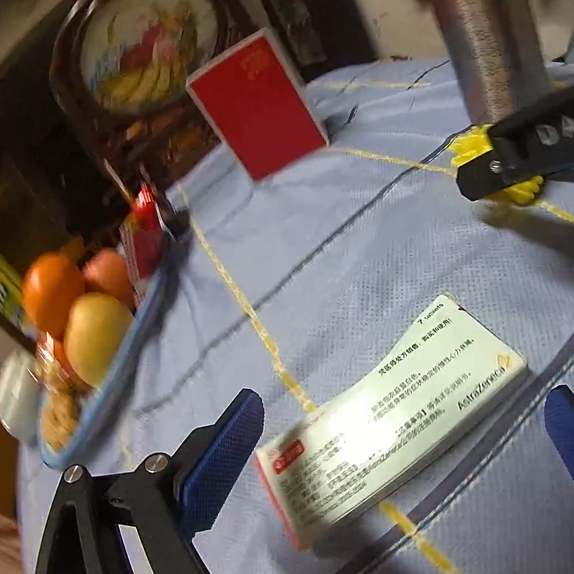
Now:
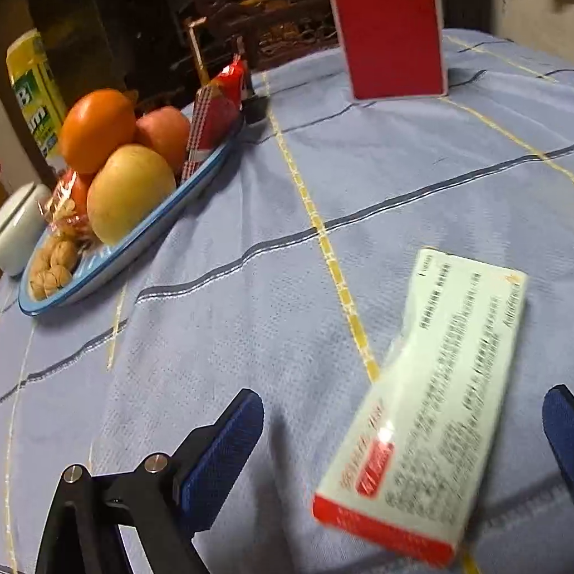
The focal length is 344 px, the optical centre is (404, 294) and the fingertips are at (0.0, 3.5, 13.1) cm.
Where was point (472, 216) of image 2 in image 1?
[367, 248]
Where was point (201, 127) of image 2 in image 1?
[135, 260]
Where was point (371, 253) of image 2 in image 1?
[293, 316]
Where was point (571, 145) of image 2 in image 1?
[444, 141]
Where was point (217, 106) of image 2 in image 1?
[141, 239]
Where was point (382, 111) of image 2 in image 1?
[279, 184]
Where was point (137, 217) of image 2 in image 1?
[111, 355]
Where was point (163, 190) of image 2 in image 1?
[125, 325]
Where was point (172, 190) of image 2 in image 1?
[131, 322]
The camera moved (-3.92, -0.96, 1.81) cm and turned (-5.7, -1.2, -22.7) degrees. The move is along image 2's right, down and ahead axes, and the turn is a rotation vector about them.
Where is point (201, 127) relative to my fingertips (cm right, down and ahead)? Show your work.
Match in image 1: (135, 260)
Lens distortion: too large to triangulate
Depth ≈ 21.1 cm
Right of the camera ≈ -15.9 cm
Down from the camera ≈ -13.0 cm
From the fingertips = (right, down, depth) - fingertips = (-15.9, -13.0, 21.1) - (0.0, 3.5, 13.1) = (-15.9, -16.5, 8.0) cm
Between the fingers? no
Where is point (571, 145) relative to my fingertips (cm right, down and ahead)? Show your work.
Match in image 1: (444, 141)
Lens distortion: too large to triangulate
Depth ≈ 21.8 cm
Right of the camera ≈ 12.5 cm
Down from the camera ≈ -11.1 cm
From the fingertips = (right, down, depth) - fingertips = (12.5, -11.1, 21.8) - (0.0, 3.5, 13.1) = (12.5, -14.6, 8.7) cm
Between the fingers? no
